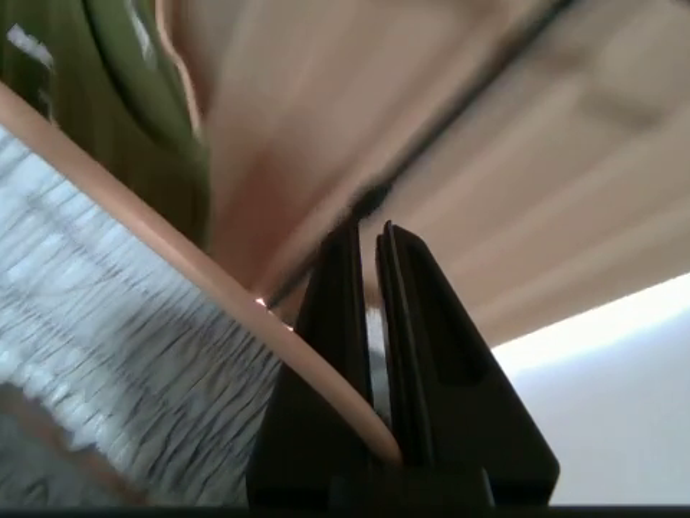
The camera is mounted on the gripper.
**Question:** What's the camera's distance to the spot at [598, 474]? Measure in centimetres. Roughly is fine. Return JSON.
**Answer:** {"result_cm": 108}

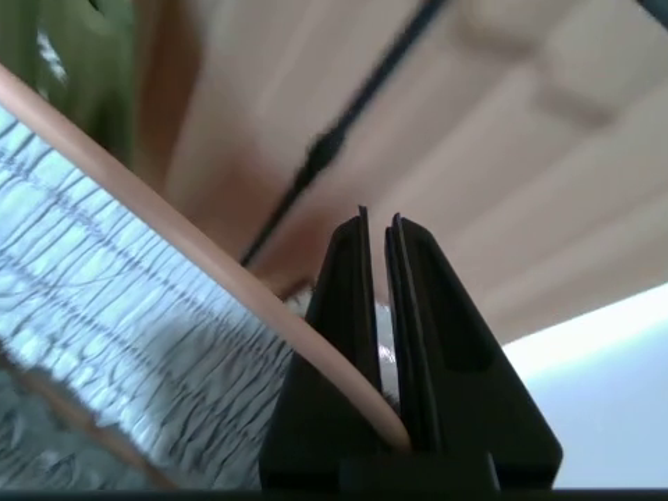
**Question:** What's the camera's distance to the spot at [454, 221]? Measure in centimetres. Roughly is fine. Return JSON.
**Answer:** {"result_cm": 88}

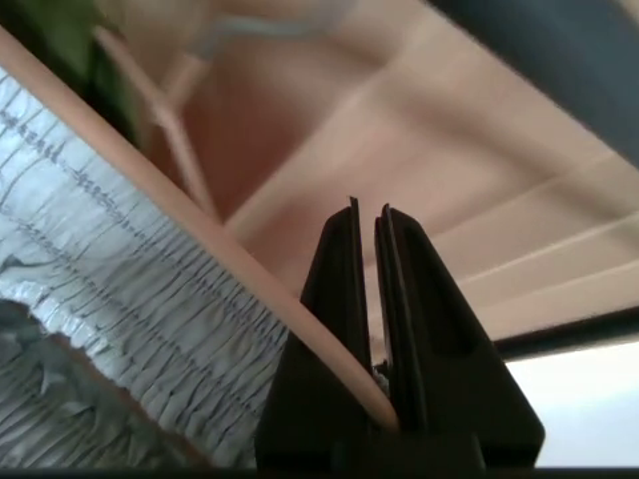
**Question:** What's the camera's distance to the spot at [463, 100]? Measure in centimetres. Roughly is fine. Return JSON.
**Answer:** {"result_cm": 36}

